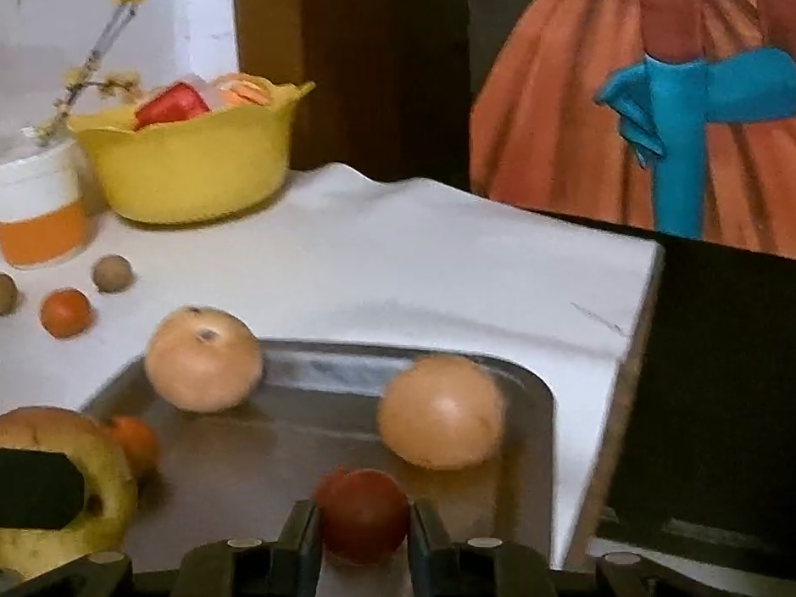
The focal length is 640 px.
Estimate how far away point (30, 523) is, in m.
0.127
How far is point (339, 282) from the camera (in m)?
0.407
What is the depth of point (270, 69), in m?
0.598
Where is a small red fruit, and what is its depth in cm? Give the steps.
Location: (362, 515)
Opposite edges: (361, 469), (361, 566)
Size in pixels = 566 - 469 = 97 px
Real size ~ 2.2 cm
Depth = focal length * real size / size in pixels = 640 * 2.2 / 97 = 14.5 cm
